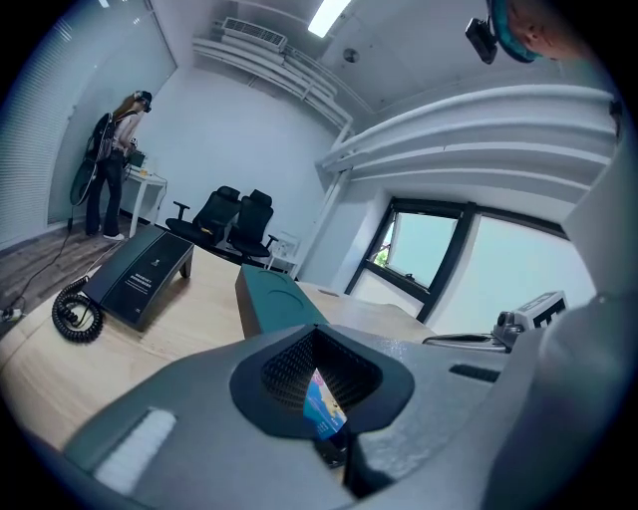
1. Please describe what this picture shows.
A fisheye view from a gripper shows a wooden table with a dark box, a green box and a coiled black cable, in an office-like room with two black chairs, windows and a person standing at a small white table on the left.
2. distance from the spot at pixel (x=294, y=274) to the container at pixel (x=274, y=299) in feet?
6.5
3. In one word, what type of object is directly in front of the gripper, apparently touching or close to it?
Box
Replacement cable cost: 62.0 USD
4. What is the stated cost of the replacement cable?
The stated cost of the replacement cable is 62.0 USD.
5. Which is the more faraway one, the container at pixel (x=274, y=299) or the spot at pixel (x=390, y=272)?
spot at pixel (x=390, y=272)
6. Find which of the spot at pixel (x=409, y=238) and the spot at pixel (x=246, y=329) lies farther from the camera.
spot at pixel (x=409, y=238)
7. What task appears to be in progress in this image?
Handling boxes on a table
